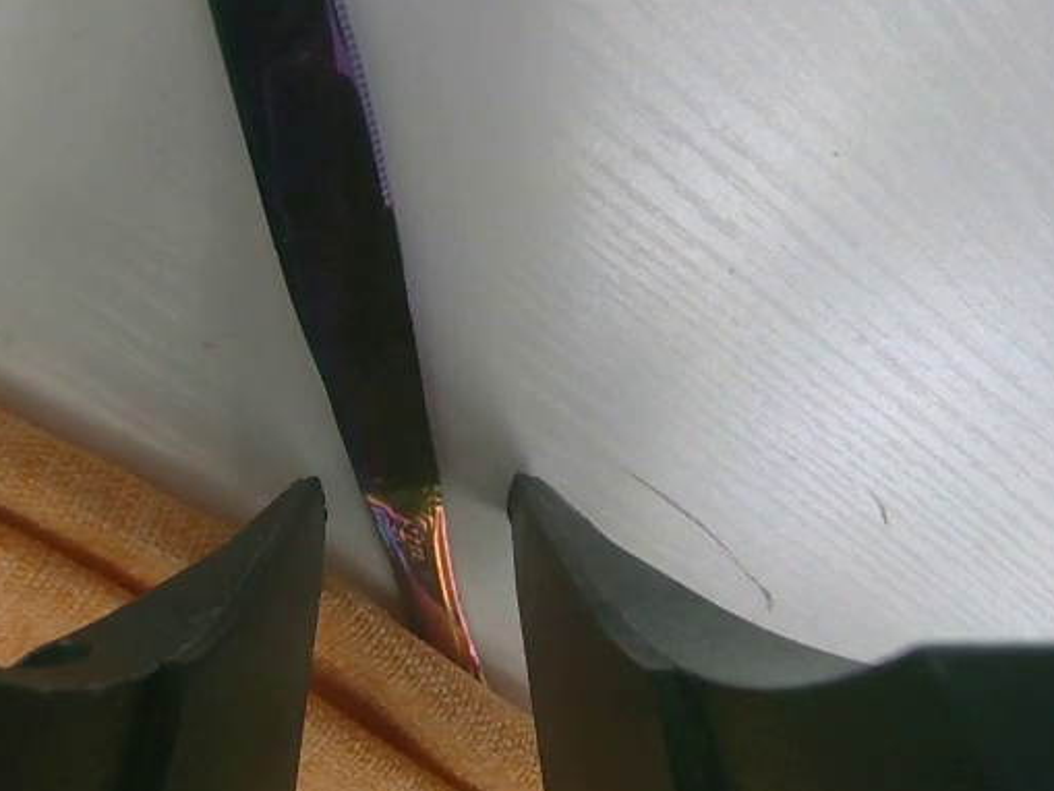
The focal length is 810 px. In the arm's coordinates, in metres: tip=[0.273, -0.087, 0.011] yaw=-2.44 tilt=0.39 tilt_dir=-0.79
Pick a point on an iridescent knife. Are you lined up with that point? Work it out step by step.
Iridescent knife: pixel (280, 17)
Going straight down, the gripper lands at: (422, 488)
Gap right in the picture ≈ -0.020 m
Gap up in the picture ≈ 0.083 m
Picture right, in the arm's axes = (cos(yaw), sin(yaw)) = (cos(-2.44), sin(-2.44)) = (-0.764, -0.645)
Picture up, in the arm's axes = (-sin(yaw), cos(yaw)) = (0.645, -0.764)
Move = gap right · picture right + gap up · picture up = -0.020 · (-0.764, -0.645) + 0.083 · (0.645, -0.764) = (0.069, -0.051) m
Target = tip + move = (0.273, -0.087) + (0.069, -0.051) = (0.342, -0.138) m
Distance to move = √(0.069² + (-0.051)²) = 0.086 m
Lined up (within 0.02 m)? 0.086 ≥ 0.02, so no
